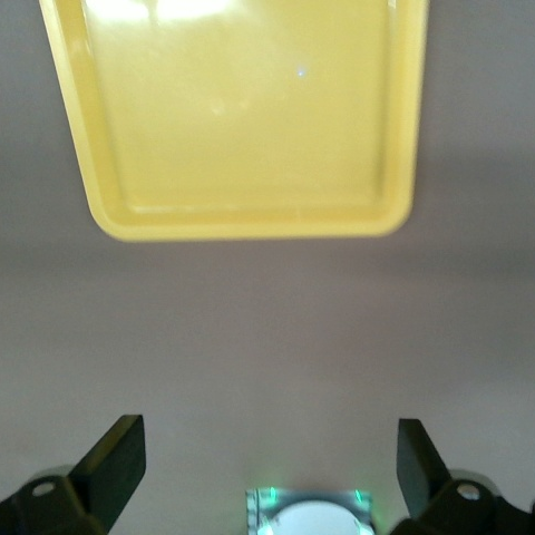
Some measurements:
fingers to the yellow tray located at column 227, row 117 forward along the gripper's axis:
0.30 m
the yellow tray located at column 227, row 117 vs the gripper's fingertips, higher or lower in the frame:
higher
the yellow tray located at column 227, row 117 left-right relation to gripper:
left
